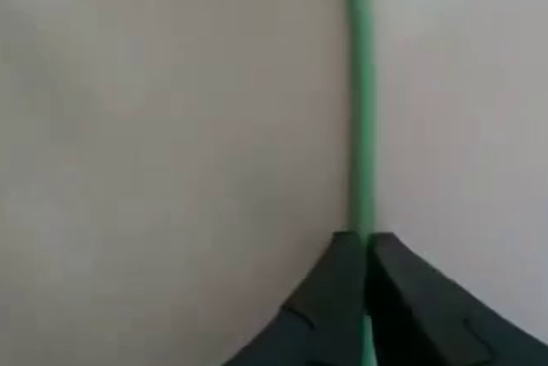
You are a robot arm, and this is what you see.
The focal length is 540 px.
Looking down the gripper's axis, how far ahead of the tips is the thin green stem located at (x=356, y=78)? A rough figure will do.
Around 13 mm

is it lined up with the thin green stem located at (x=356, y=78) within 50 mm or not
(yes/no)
Yes

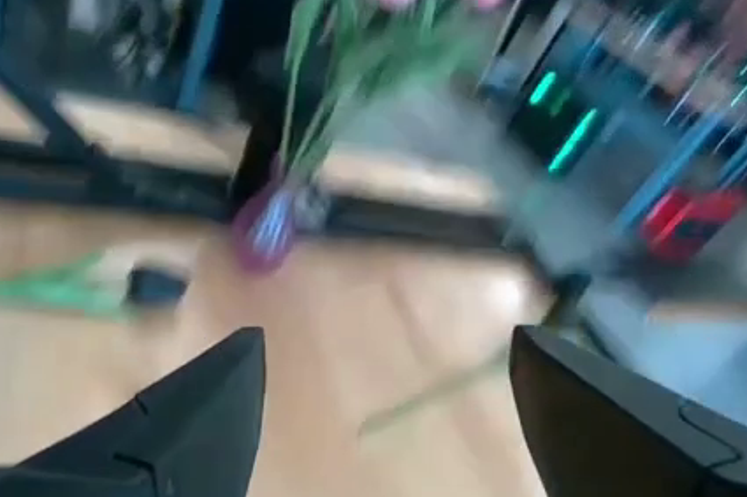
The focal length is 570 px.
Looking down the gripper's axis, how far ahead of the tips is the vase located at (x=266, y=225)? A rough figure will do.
Around 390 mm

